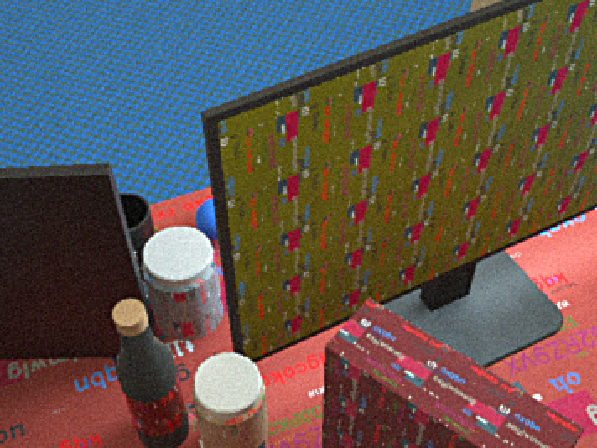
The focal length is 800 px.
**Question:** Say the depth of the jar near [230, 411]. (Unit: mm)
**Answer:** 766 mm

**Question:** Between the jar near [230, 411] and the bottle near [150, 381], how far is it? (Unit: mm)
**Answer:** 84 mm

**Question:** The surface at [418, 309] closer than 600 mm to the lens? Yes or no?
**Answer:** no

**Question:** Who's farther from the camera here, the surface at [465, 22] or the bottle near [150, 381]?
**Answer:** the bottle near [150, 381]

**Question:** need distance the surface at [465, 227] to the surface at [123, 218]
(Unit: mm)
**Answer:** 359 mm

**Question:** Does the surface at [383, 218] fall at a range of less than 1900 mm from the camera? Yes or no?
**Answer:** yes

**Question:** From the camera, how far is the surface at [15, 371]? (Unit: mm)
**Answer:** 945 mm

